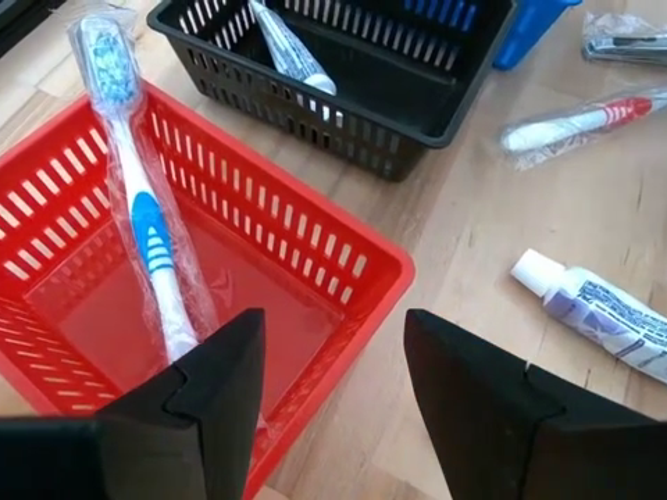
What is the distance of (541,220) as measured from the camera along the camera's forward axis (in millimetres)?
242

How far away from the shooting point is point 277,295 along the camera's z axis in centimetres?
20.6

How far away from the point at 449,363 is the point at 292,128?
18.0 cm

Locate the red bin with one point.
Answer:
(293,209)

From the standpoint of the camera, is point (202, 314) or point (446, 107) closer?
point (202, 314)

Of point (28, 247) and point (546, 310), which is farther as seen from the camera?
point (546, 310)

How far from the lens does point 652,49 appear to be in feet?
0.973

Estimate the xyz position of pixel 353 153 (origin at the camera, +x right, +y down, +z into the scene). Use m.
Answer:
(0.009, -0.048, 0.226)

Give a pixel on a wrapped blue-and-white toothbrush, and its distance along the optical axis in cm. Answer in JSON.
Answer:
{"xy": [149, 238], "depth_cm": 16.8}

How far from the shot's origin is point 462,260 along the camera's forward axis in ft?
0.743

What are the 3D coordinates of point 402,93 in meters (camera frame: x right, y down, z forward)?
(0.039, -0.091, 0.266)

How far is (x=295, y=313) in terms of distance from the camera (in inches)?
8.01

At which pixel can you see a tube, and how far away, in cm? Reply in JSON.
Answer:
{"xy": [286, 50], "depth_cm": 24.4}

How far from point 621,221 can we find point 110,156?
0.250 m

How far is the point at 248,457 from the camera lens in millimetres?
87

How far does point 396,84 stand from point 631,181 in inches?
5.51

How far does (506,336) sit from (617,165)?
0.128m

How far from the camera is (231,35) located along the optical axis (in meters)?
0.255

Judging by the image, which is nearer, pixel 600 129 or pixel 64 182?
pixel 64 182

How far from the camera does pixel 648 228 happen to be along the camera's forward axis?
0.806 feet
